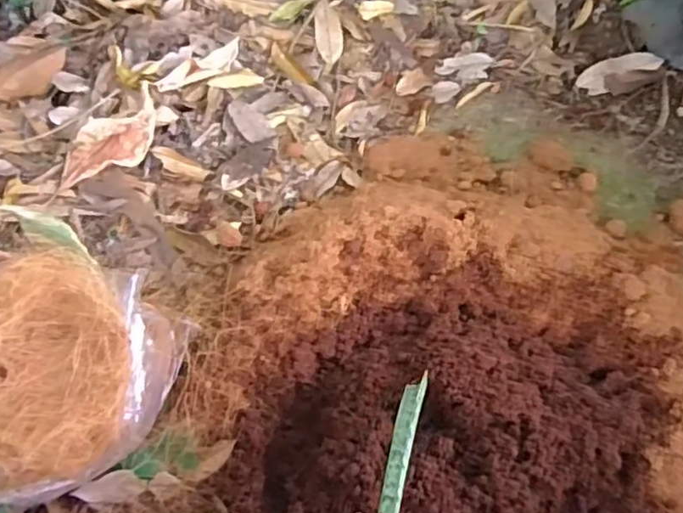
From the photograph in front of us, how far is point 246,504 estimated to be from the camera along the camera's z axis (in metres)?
0.77

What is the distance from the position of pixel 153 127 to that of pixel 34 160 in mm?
184

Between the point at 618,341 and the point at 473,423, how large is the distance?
21.8 cm

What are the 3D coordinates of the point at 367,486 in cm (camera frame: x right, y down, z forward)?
(2.9, 25.4, 73.6)

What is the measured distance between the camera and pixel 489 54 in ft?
3.62

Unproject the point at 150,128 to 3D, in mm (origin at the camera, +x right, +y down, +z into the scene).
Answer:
(-292, -195, 998)

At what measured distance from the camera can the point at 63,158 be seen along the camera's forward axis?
1001 mm

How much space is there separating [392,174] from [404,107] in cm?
14.3

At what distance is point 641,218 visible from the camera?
3.166ft

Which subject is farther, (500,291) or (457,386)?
(500,291)

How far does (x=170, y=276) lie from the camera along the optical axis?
914mm

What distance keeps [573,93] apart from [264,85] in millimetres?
498

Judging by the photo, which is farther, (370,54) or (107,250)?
(370,54)

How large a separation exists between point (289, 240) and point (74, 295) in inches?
11.91

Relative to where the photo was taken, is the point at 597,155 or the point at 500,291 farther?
the point at 597,155

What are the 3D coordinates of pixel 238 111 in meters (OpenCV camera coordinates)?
(-0.164, -0.231, 1.047)

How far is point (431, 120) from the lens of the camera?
3.492 ft

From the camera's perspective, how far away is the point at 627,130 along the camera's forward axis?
1029mm

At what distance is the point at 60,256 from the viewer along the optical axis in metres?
0.67

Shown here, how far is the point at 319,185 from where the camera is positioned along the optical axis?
0.99 metres

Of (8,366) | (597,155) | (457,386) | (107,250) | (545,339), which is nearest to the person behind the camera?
(8,366)

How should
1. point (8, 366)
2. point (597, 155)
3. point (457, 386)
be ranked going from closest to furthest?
point (8, 366) < point (457, 386) < point (597, 155)

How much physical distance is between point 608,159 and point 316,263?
49.8cm
